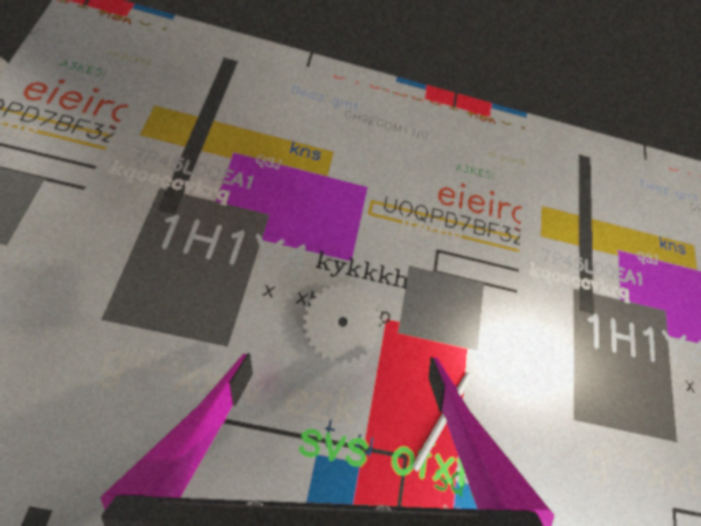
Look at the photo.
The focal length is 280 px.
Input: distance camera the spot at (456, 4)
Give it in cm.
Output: It's roughly 128.0cm from the lens.
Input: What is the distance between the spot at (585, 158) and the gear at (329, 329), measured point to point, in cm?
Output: approx 29.4cm
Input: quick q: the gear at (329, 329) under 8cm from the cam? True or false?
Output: false
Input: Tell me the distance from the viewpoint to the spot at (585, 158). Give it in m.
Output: 0.267m or so.
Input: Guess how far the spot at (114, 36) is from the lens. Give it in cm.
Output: 24.0cm or so.
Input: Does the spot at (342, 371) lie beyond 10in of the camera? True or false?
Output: false
